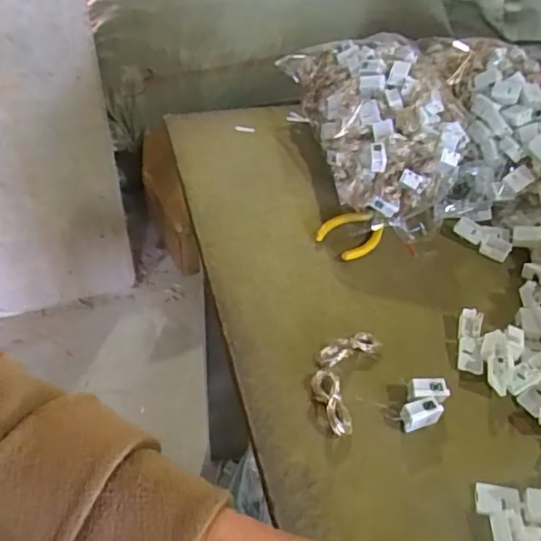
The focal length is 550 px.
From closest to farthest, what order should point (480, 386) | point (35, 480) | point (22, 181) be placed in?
point (35, 480), point (480, 386), point (22, 181)

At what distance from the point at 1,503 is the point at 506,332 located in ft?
1.177

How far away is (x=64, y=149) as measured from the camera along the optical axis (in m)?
1.029

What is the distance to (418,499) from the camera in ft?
1.144

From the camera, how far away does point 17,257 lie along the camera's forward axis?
46.05 inches

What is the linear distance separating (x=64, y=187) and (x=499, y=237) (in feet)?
2.828

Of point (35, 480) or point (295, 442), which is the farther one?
point (295, 442)

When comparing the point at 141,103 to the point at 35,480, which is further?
the point at 141,103

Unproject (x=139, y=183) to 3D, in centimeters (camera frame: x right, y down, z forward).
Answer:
(-35.1, -23.3, 146.0)

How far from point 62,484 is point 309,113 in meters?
0.514

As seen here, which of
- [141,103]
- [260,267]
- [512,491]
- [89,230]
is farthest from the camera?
[141,103]

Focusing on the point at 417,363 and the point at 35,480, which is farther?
the point at 417,363

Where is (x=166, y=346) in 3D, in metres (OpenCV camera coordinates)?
(-0.239, 0.176, 1.261)

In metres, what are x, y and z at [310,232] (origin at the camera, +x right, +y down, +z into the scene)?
(0.038, -0.036, 0.514)

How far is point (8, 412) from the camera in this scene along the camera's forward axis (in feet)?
0.831

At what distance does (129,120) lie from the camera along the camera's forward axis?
1.256 metres

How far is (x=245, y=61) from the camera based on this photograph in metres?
1.242

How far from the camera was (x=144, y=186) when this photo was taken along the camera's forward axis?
57.03 inches

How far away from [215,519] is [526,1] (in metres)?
1.714

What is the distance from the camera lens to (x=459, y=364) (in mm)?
423

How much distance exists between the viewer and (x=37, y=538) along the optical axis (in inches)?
9.03

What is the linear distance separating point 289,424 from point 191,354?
0.883 m

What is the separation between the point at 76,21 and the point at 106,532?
839 millimetres
